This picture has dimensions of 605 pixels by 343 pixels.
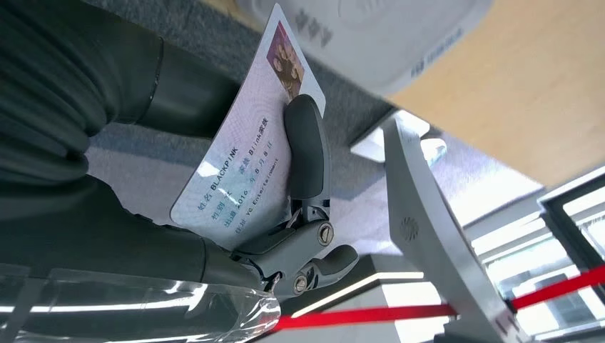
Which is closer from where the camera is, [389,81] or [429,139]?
[389,81]

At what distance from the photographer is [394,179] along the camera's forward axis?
1.326 meters

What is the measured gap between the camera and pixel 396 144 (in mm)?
1361

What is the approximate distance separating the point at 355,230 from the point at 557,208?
6.693 ft

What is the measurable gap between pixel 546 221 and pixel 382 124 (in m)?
2.636

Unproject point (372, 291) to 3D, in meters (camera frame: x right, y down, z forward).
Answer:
(0.684, 1.109, 2.942)

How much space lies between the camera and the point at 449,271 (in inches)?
42.74

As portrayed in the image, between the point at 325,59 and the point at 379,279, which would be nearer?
the point at 325,59

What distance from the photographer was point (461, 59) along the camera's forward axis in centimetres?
23.2

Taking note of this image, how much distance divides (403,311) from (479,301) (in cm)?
30.4

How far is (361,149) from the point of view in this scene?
5.052ft

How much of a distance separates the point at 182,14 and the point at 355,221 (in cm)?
187.5

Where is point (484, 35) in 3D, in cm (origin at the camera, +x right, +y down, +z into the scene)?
(13.1, -10.0, 21.7)

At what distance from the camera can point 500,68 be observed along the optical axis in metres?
0.248

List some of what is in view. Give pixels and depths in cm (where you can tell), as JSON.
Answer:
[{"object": "grey monitor stand", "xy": [435, 236], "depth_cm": 114.4}, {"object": "grey card reader", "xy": [386, 36], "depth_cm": 16.7}, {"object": "wooden desk", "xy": [514, 93], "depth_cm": 28.0}, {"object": "ID card", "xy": [242, 163]}]

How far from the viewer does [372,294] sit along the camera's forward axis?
2933mm

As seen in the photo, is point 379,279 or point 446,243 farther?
point 379,279

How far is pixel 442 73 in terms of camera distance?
239mm
